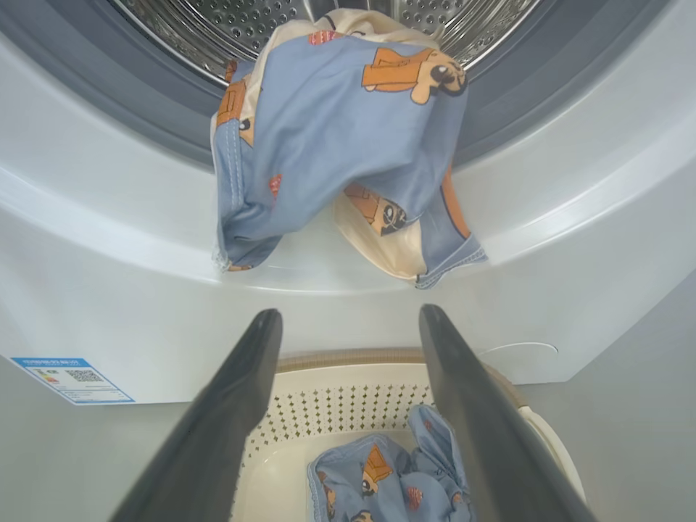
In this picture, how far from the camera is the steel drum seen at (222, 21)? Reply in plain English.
Estimated at 22.3 centimeters.
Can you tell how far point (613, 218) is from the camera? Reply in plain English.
About 21.2 centimeters from the camera.
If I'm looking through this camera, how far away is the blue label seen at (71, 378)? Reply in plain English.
32.7 centimeters, roughly.
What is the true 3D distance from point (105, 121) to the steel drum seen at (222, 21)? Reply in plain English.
Estimated: 10.6 centimeters.
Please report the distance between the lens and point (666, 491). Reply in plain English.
33.2 centimeters from the camera.
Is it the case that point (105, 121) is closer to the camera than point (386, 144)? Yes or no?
No.
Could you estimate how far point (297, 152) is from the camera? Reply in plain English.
15.3 centimeters from the camera.
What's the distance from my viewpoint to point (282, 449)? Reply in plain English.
Somewhere near 36.9 centimeters.
